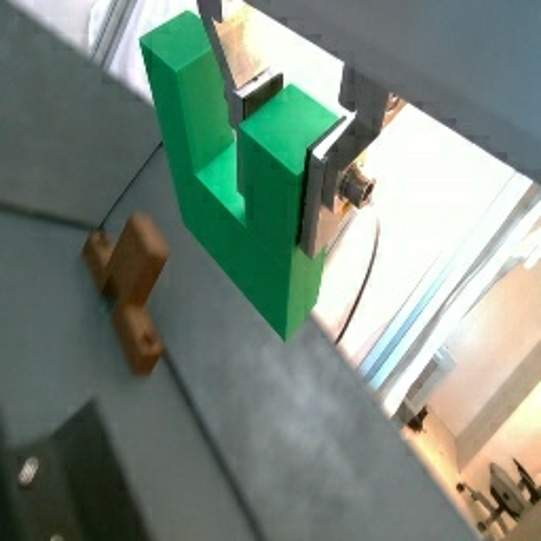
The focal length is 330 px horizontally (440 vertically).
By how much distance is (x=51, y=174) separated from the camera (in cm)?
47.6

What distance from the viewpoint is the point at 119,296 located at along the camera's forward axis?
0.429 m

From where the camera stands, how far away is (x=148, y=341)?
41.9cm

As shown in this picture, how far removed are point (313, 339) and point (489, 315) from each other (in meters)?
3.617

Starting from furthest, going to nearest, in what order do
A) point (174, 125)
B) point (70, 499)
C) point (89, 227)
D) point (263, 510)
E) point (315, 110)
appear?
point (89, 227) > point (263, 510) > point (70, 499) > point (174, 125) > point (315, 110)

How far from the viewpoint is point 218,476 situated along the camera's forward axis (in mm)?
392

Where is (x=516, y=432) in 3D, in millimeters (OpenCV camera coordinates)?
(2544, 1206, 3303)

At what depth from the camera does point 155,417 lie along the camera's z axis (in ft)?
1.262

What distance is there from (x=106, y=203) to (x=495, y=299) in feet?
12.466

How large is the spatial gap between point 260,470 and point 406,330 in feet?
0.838

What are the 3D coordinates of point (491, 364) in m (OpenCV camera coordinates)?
(2.298, 0.697, 3.314)

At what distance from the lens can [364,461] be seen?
16.29 inches

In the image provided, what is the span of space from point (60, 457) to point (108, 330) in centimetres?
16.1

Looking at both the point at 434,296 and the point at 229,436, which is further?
the point at 434,296

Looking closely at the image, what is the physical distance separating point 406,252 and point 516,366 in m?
3.629

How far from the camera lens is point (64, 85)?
0.483 m

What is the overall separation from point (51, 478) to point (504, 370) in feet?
13.078

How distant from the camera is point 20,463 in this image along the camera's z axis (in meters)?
0.255

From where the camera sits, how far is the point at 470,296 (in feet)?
1.418

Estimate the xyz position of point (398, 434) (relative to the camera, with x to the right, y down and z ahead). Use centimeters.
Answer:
(17.6, 15.9, 43.2)

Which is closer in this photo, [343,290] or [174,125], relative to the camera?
[174,125]

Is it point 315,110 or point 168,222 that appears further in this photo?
point 168,222

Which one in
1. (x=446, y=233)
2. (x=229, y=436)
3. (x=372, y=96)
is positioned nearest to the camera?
(x=372, y=96)
